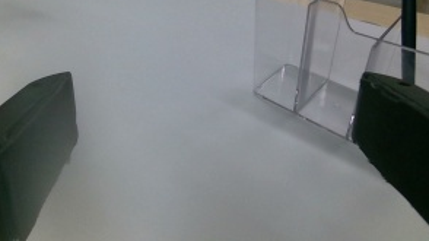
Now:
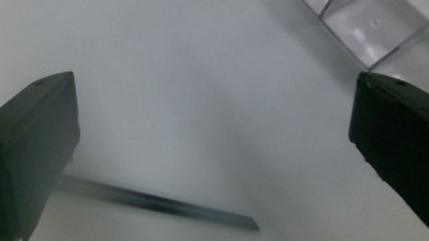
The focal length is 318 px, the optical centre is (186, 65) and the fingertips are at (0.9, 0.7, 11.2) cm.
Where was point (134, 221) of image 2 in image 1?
out of view
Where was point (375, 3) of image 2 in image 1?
[329, 94]
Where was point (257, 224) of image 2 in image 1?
out of view
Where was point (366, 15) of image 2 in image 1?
[327, 103]
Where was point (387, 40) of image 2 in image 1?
[348, 115]
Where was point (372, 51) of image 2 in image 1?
[342, 125]
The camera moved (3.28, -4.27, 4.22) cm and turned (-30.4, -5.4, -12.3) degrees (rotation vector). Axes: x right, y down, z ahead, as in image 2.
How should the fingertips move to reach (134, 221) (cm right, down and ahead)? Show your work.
In image 1: out of view, so can't triangulate
Depth ≈ 14.8 cm
Right of the camera = (x - centre x) × depth / focal length = (134 - 186) × 14.8 / 318 = -2.4 cm
Down from the camera = (y - centre y) × depth / focal length = (221 - 65) × 14.8 / 318 = 7.3 cm
Offset = (right, down, depth) - fingertips = (-2.4, 7.3, 14.8) - (0.9, 0.7, 11.2) = (-3.3, 6.6, 3.6) cm
Between the fingers? no
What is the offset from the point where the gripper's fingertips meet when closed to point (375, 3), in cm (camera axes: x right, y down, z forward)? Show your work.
In image 1: (329, 94)
Lens distortion: small
Without the rotation = (329, 94) rotated by (30.4, 5.4, 12.3) degrees = (388, -47)
Disparity in y = -47 - 3 = -50 px
Pixels from centre = -47 - 65 = -112 px
Depth = (focal length × move down - pixels from centre × move ahead) / disparity = (318 × (-4.27) - (-112) × 4.22) / (-50) = (-1357.86 - (-472.64)) / (-50) = -885.22 / (-50) = 17.7 cm
Right of the camera = (x - centre x) × depth / focal length = (375 - 186) × 17.7 / 318 = 10.5 cm
Down from the camera = (y - centre y) × depth / focal length = (3 - 65) × 17.7 / 318 = -3.5 cm
Offset = (right, down, depth) - fingertips = (10.5, -3.5, 17.7) - (0.9, 0.7, 11.2) = (9.6, -4.2, 6.5) cm
Between the fingers? no
